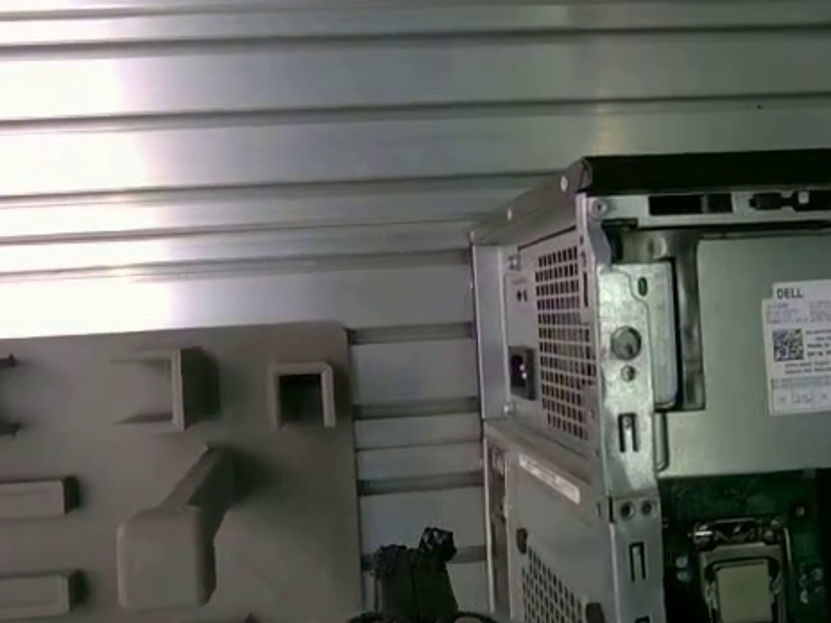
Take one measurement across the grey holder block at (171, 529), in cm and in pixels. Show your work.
Real size ≈ 2.7 cm
Edge pixels: (129, 520), (213, 538)
Size in pixels = √((213 - 129)² + (538 - 520)²) = 86 px
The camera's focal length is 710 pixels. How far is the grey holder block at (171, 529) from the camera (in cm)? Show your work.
Depth = focal length · real size / size in pixels = 710 · 2.7 / 86 = 22.3 cm
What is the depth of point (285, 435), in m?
0.365
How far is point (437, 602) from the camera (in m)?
0.141
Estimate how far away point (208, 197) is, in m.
0.373
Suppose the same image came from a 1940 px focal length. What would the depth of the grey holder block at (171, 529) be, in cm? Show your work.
Depth = focal length · real size / size in pixels = 1940 · 2.7 / 86 = 60.9 cm
